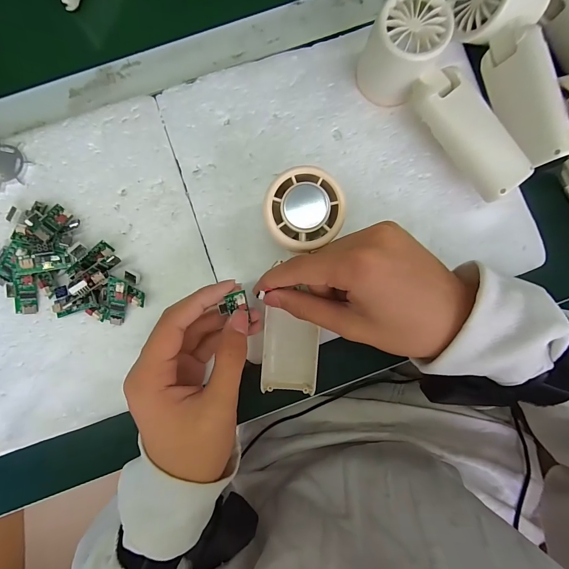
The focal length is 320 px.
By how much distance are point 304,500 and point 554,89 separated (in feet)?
1.24

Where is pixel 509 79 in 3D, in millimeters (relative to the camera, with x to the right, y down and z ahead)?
(178, -163, 273)

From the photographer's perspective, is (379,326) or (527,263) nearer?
(379,326)

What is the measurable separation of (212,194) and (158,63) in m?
0.14

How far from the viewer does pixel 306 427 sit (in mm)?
383

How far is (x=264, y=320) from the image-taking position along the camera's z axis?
246 mm

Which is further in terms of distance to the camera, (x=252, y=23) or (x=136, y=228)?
(x=252, y=23)

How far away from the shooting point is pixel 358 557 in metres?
0.22

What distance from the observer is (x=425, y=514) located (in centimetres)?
23.7

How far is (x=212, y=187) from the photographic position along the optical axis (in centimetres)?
27.1

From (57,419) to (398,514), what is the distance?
278mm

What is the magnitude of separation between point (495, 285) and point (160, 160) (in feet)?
0.86

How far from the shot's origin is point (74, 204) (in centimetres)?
25.6

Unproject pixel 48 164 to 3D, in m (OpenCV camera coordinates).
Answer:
(-0.199, -0.100, 0.258)

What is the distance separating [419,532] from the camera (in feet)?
0.75

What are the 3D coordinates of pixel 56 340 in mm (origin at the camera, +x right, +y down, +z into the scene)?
(-185, 45, 244)

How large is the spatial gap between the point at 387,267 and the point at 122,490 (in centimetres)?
22.6

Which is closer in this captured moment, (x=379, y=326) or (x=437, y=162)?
(x=379, y=326)

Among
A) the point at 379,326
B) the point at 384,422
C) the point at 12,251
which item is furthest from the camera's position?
the point at 384,422

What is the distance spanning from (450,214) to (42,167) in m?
0.35

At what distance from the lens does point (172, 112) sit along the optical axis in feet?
0.90

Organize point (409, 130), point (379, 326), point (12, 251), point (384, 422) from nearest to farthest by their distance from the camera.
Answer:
1. point (379, 326)
2. point (12, 251)
3. point (409, 130)
4. point (384, 422)

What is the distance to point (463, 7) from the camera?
0.910 feet
